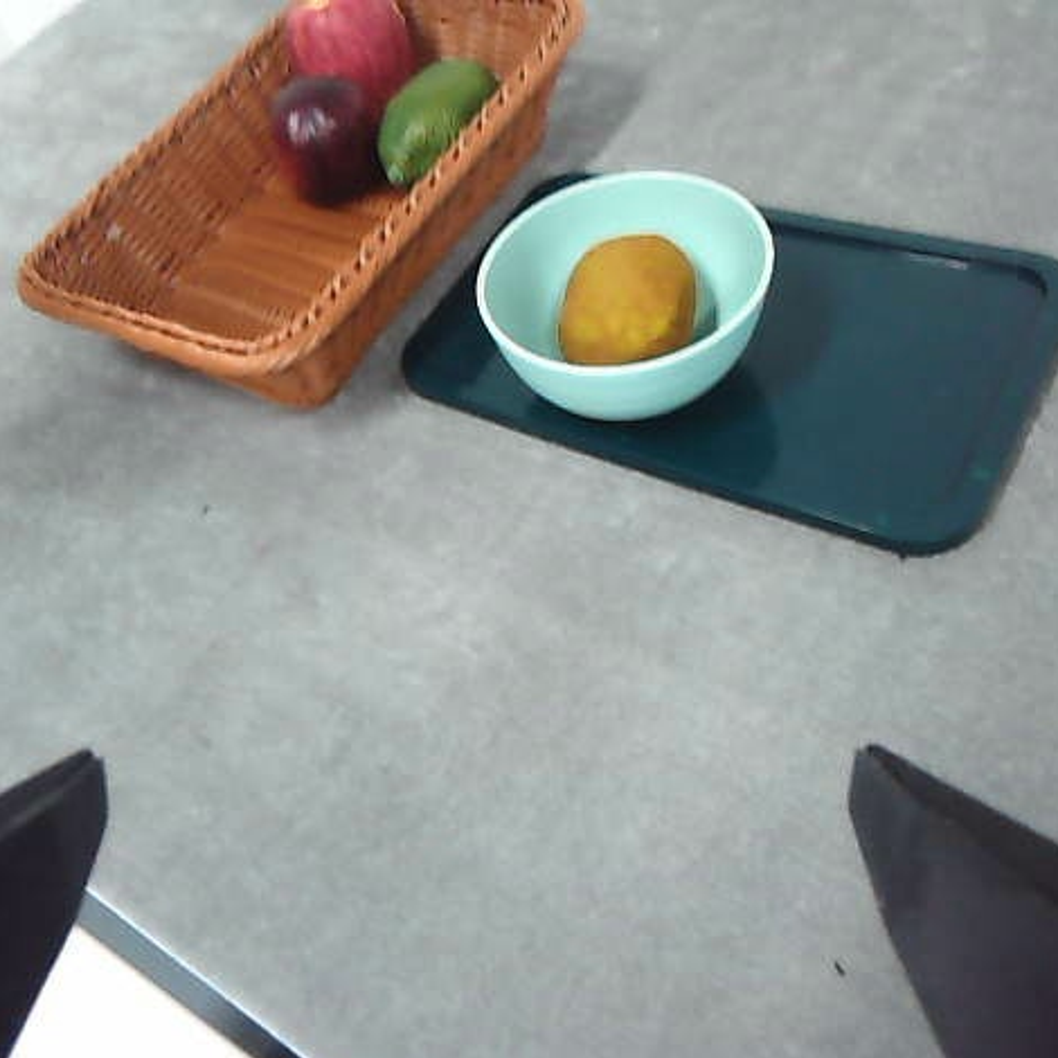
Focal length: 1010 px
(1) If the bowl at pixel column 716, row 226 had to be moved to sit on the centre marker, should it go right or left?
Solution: left
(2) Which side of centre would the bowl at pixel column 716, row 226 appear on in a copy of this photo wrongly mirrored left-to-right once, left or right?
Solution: left
